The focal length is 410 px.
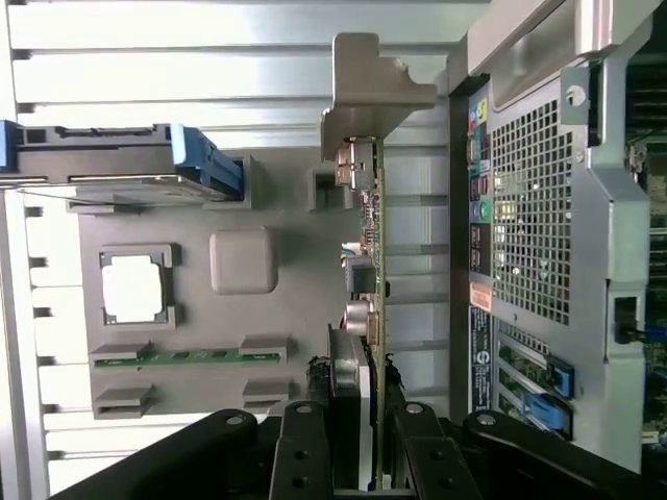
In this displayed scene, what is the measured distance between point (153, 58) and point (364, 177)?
0.273 metres

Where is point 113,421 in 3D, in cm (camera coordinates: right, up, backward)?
(-18.1, -13.7, -33.5)

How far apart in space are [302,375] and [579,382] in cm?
20.3

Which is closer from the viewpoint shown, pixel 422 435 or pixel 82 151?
pixel 422 435

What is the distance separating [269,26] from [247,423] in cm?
31.1

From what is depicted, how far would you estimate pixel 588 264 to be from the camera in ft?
0.589

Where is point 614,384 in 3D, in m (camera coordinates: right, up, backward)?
(0.118, -0.055, -0.170)

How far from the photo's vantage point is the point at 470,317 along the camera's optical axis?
322 millimetres

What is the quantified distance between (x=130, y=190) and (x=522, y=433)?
19.9 centimetres

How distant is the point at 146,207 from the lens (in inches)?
12.40

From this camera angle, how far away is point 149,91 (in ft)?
1.042

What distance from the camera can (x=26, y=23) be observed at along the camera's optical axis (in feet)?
1.023

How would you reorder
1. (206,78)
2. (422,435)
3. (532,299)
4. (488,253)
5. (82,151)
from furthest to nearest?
(206,78) > (488,253) > (532,299) > (82,151) > (422,435)

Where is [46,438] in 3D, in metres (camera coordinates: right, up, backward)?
(-0.236, -0.151, -0.334)

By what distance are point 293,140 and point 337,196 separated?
0.067 m

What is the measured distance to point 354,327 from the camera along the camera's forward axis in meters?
0.142

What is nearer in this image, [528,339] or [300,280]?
[528,339]

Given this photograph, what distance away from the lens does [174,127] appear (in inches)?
6.29

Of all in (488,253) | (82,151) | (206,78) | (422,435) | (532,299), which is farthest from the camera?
(206,78)

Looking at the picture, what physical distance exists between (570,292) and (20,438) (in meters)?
0.417

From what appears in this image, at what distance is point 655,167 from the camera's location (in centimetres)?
31.5

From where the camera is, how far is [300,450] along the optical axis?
0.281 ft

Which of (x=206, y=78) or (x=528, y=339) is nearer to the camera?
(x=528, y=339)
